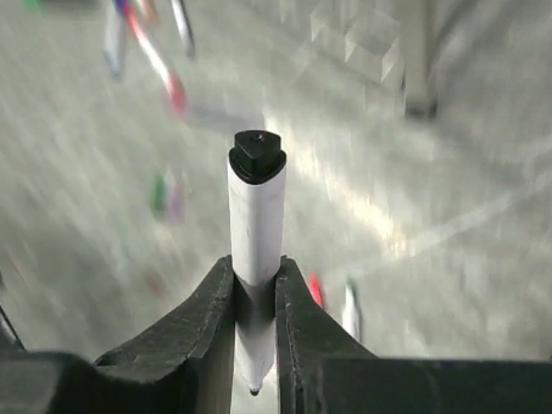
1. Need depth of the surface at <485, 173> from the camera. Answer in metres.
Roughly 0.335 metres
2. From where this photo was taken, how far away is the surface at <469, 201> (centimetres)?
Roughly 33.3 centimetres
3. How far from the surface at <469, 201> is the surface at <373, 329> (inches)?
Roughly 4.4 inches
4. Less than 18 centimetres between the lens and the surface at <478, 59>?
Nope
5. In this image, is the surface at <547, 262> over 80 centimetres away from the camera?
Nope
